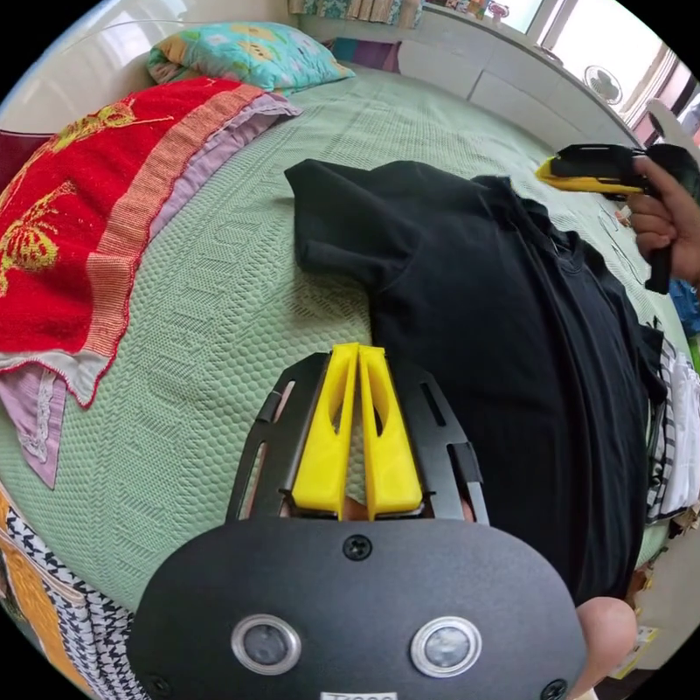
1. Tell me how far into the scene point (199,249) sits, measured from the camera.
21.6 centimetres.
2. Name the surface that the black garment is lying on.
A bed with a green cover
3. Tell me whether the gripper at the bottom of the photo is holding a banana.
No, there is no banana in the gripper.
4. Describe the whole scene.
A black short-sleeved T-shirt is spread out on a green textured bed cover, with a red and yellow textile on the left and a floral pillow at the back. A black gripper with yellow jaws is in the foreground, and a hand on the right holds a similar device. Folded clothes sit at the right edge, and there is a bright window at the upper right.
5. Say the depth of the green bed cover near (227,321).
19.3 centimetres.
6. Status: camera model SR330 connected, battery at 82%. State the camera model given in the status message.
SR330
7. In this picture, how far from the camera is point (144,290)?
19.1 centimetres.
